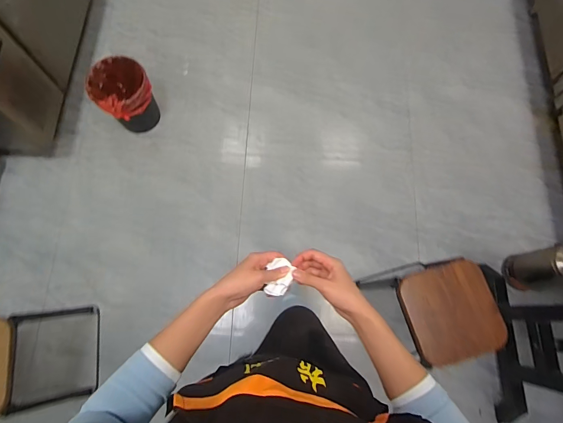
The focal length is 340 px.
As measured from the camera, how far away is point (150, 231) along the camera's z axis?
1.533m

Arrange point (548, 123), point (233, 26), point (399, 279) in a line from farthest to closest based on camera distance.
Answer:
1. point (233, 26)
2. point (548, 123)
3. point (399, 279)

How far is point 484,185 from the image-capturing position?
5.207ft

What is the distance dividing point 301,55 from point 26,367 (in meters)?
1.890

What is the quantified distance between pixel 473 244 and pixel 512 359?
44.6 centimetres

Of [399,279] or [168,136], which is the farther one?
[168,136]

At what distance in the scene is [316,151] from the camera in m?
1.649

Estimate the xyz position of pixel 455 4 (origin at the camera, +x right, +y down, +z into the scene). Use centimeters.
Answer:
(91.0, -108.3, 179.9)

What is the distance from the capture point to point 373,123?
1674mm

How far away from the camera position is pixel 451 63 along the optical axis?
174.5 cm

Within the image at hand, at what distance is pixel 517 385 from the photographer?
121.4 cm

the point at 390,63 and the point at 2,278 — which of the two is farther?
the point at 390,63

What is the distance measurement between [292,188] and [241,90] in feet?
1.809

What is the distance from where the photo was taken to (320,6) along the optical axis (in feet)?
6.465

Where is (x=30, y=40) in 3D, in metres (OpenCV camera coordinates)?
(-0.964, -0.655, 1.322)

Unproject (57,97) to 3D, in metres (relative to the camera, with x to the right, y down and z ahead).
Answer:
(-0.932, -0.473, 1.429)

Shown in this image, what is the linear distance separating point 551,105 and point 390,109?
68.9cm

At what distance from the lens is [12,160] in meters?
1.579

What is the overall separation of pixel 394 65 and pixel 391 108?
289 millimetres

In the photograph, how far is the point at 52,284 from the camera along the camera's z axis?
4.874 feet

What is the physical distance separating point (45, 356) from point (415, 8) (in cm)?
244.0

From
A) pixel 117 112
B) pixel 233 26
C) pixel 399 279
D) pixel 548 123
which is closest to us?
pixel 399 279

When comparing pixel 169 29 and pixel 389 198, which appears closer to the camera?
pixel 389 198
